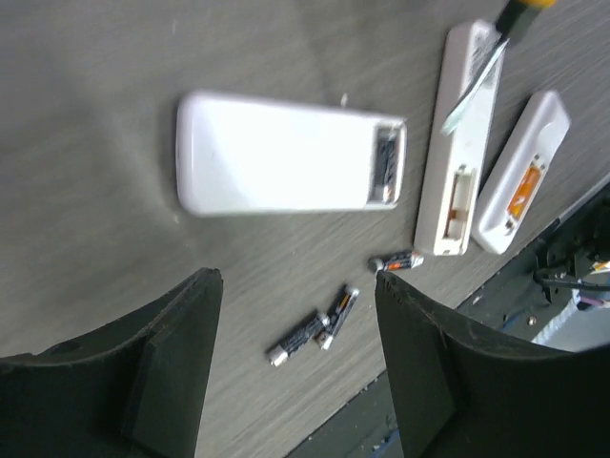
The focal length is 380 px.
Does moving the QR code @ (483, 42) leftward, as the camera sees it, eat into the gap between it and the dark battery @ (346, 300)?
yes
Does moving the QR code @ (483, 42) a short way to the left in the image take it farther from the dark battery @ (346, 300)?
no
